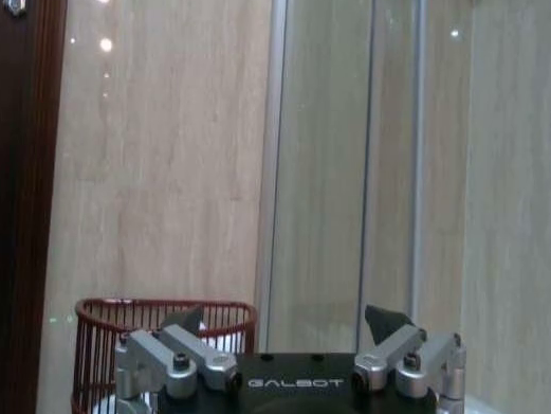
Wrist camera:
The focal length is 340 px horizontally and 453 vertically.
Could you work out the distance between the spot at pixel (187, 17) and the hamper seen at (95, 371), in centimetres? Around 60.9 centimetres
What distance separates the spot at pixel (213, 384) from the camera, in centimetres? Around 12.3 centimetres
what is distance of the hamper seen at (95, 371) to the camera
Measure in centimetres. Around 61.1 centimetres
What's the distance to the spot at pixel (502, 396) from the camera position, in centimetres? Around 106.8 centimetres
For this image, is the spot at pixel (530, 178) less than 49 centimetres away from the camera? Nope
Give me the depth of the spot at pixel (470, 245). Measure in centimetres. Around 119.3 centimetres
